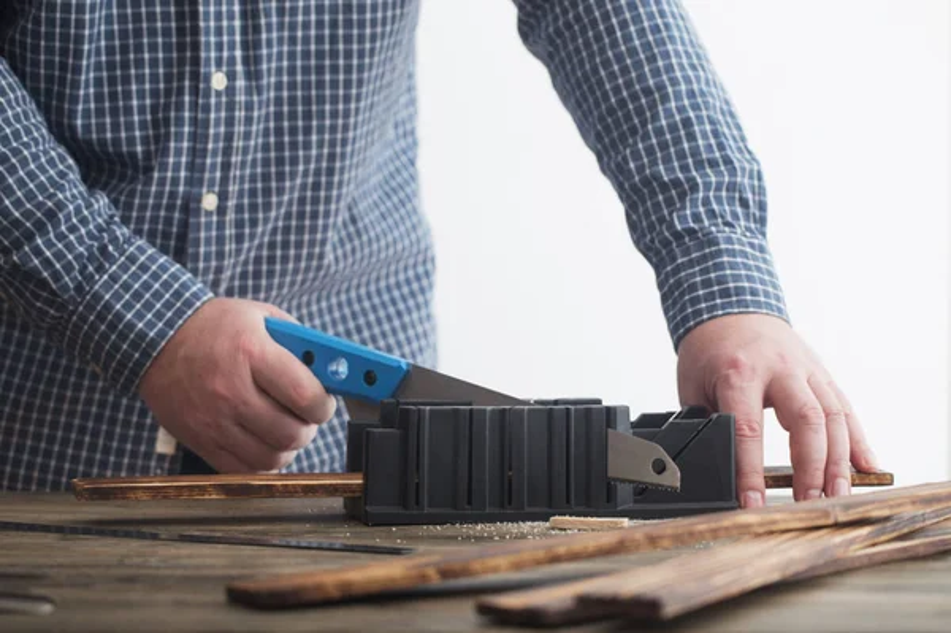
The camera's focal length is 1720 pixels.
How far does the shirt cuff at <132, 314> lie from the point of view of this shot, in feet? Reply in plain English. Its depth is about 4.7 feet.
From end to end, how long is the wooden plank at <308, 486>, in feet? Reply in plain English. About 1.9 feet, I think.
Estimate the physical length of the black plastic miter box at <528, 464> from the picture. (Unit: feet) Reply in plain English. Around 0.9 feet long.
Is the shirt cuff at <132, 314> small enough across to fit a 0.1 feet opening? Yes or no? no
